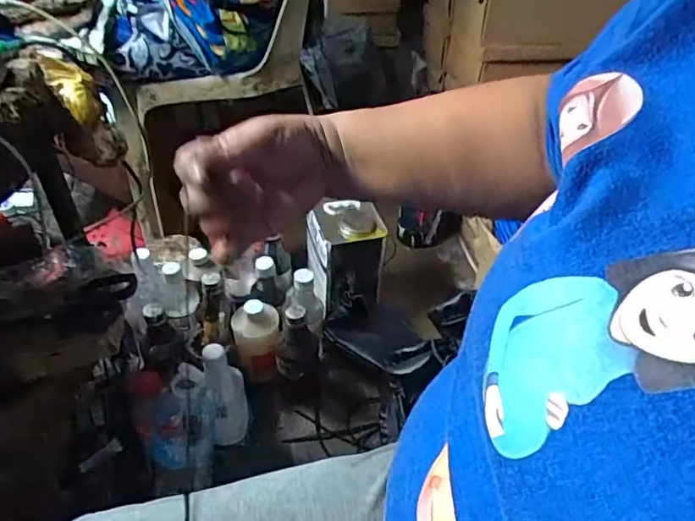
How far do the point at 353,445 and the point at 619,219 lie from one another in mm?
729

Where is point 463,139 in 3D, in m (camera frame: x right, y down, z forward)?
(0.082, -0.086, 0.382)

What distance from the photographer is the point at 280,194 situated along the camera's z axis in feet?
1.272

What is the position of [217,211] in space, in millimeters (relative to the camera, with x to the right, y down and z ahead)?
(-86, -32, 354)

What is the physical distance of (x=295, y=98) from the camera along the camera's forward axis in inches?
40.24

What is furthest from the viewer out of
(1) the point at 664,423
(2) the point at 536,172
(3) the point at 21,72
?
(3) the point at 21,72

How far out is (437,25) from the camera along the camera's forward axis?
1180 mm

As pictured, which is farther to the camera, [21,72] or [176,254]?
[176,254]

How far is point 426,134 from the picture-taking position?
0.387 meters

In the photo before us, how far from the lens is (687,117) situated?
0.178 metres

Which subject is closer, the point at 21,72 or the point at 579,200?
the point at 579,200

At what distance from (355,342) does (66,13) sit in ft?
2.180

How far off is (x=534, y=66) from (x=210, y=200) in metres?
0.885

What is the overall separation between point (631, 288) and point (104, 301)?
508 mm

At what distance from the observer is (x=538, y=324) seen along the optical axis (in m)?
0.166

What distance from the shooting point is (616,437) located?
134 millimetres

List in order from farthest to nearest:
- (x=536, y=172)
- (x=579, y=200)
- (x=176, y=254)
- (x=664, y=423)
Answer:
(x=176, y=254) > (x=536, y=172) > (x=579, y=200) > (x=664, y=423)

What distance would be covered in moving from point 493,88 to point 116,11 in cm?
66.5

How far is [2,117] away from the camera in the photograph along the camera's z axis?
438 millimetres

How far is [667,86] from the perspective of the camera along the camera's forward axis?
188 mm

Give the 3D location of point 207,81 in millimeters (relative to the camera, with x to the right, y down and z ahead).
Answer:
(-233, -299, 900)

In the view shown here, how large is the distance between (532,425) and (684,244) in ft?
0.225

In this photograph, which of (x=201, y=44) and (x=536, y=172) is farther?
(x=201, y=44)
